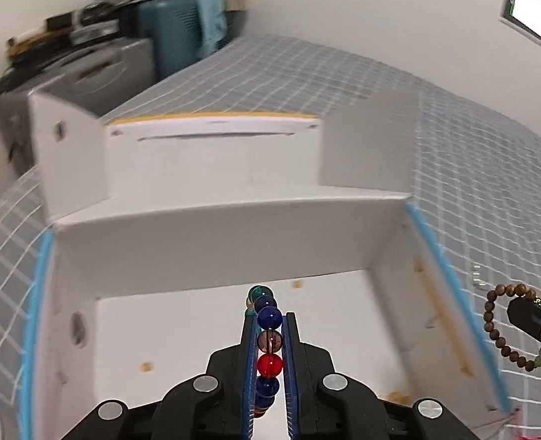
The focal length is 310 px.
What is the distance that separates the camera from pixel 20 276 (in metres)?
0.29

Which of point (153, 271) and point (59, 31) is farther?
point (59, 31)

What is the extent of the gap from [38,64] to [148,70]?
34.3cm

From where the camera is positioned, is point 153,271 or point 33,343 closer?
point 33,343

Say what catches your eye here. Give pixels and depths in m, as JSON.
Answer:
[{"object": "box", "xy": [221, 235], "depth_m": 0.266}]

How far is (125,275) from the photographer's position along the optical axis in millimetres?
275

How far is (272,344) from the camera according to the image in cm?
10.8

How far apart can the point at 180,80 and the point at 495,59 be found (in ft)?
3.64

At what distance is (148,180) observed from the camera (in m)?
0.43

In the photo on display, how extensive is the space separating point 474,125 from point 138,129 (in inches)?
38.51

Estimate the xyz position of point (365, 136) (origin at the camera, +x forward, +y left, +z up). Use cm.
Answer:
(36.7, -11.9, 10.7)

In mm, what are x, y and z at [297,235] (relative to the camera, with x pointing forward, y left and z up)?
(290, -26, -15)

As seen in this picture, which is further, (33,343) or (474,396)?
(474,396)

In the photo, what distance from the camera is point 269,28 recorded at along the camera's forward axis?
1.10m

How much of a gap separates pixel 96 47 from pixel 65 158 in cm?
64.0

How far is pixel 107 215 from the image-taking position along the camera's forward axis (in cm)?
22.2

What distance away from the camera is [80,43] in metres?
0.62

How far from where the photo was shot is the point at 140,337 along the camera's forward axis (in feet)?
0.89
